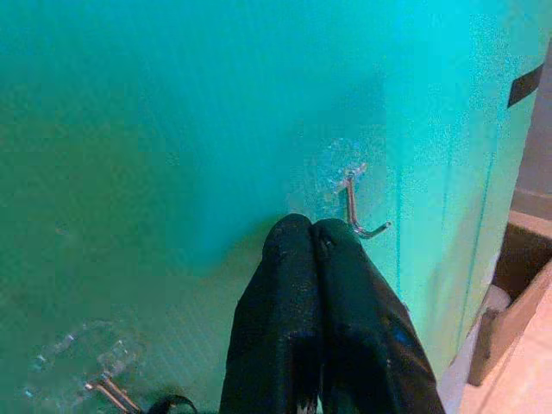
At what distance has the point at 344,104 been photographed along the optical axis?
0.11 m

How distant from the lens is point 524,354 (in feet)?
2.89

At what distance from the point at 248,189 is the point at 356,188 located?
48mm

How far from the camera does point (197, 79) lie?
0.07 metres

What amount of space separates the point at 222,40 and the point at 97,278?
5.8 centimetres

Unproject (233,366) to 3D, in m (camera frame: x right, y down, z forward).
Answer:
(-0.008, 0.027, 0.060)

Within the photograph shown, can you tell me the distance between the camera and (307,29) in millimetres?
87

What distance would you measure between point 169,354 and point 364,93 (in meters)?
0.10

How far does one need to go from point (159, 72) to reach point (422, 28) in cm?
9.6

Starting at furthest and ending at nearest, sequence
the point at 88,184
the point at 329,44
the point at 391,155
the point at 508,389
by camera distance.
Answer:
1. the point at 508,389
2. the point at 391,155
3. the point at 329,44
4. the point at 88,184

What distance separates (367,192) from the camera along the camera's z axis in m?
0.13

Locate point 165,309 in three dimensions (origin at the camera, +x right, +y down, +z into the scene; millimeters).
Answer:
(-29, 26, 90)

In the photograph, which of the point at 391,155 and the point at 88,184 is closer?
the point at 88,184

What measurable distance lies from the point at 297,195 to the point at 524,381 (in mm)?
1026

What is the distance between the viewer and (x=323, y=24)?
0.09 m

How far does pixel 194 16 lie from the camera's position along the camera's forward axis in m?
0.07

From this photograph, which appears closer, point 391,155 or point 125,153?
point 125,153

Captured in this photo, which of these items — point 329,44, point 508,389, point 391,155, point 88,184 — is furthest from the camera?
point 508,389

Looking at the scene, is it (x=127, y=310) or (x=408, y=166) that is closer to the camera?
(x=127, y=310)

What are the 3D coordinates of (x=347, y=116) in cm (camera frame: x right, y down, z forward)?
(2.2, -2.8, 10.9)

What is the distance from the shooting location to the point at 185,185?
8.1 cm

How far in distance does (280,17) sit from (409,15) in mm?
55

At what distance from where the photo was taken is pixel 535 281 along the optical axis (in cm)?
77.4
